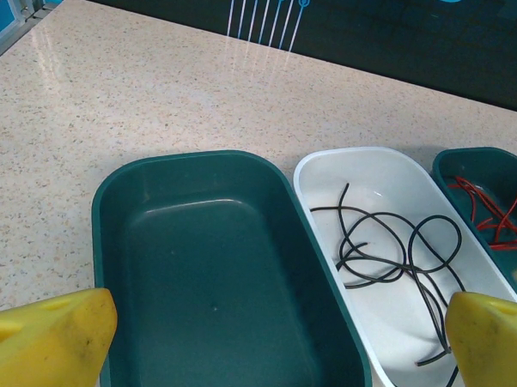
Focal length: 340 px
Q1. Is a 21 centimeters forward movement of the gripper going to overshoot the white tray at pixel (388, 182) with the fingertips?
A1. no

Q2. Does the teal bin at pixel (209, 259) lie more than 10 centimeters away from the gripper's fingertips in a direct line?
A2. yes

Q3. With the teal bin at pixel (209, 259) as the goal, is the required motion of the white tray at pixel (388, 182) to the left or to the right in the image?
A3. left

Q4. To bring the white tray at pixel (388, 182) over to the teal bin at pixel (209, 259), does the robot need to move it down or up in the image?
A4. down

